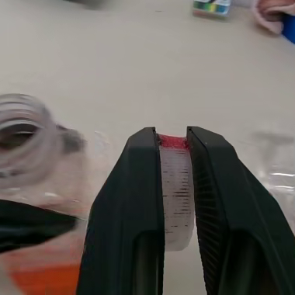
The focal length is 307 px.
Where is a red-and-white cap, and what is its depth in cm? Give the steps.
Position in the image: (174, 186)
Edge pixels: (173, 137), (181, 249)
Size in the image = √((181 - 173)² + (249 - 137)²) = 112 px
Actual size ≈ 3.3 cm
Distance from the camera = focal length · actual size / size in the image = 307 · 3.3 / 112 = 9.0 cm
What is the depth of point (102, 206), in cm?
6.5
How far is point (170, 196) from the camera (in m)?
0.086
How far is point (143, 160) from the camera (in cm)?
7.2
